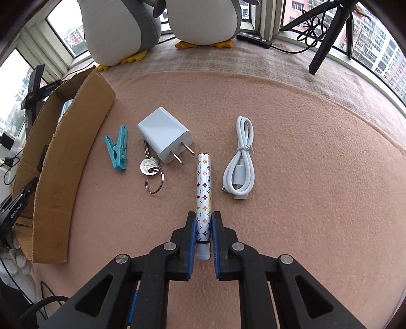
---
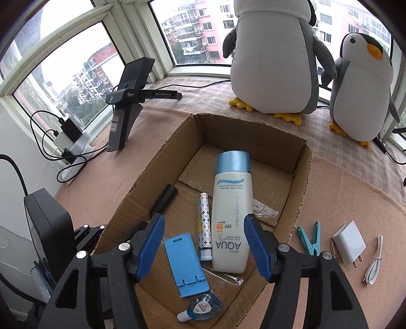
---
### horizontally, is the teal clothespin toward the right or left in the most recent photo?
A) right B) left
A

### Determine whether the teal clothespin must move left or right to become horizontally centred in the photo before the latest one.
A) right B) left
A

